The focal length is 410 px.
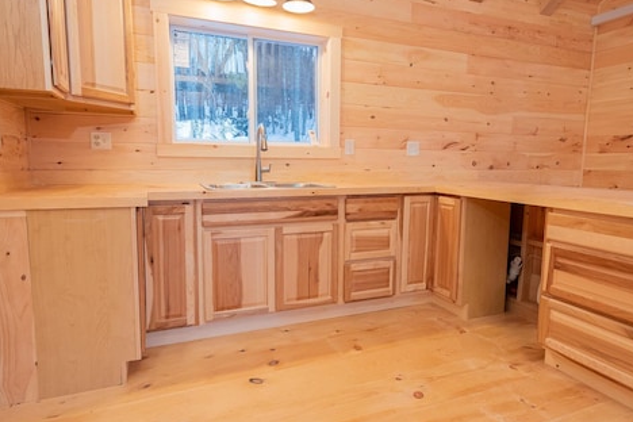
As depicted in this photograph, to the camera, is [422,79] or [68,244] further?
[422,79]

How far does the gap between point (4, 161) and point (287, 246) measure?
1.46 m

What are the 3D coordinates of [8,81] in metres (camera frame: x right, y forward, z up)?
(-1.19, 1.58, 0.50)

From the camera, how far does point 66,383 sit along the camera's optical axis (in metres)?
1.79

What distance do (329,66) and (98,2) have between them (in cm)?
145

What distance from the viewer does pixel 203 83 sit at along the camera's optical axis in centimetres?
270

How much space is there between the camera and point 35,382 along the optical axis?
175 centimetres

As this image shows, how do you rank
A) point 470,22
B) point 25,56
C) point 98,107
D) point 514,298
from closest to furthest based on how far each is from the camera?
point 25,56 → point 98,107 → point 514,298 → point 470,22

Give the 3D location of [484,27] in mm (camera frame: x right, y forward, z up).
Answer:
(1410, 3351, 1534)

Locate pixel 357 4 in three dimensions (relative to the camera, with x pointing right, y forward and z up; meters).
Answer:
(0.30, 2.92, 1.50)

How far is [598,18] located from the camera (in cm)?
361

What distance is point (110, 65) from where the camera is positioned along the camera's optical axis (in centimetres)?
219

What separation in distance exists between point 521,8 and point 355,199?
245 cm

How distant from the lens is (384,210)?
262cm

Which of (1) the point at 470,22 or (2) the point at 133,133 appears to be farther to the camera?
(1) the point at 470,22

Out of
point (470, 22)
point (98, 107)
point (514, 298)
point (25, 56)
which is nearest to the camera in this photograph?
point (25, 56)

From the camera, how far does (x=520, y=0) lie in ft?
11.3

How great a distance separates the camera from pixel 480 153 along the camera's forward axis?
3.50 metres

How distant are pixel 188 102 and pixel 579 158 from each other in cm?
362

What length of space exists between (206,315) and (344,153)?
4.93 feet

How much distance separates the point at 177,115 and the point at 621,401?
2.81 meters

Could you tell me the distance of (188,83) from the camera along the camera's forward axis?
2.67 meters

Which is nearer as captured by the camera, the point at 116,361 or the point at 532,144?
the point at 116,361
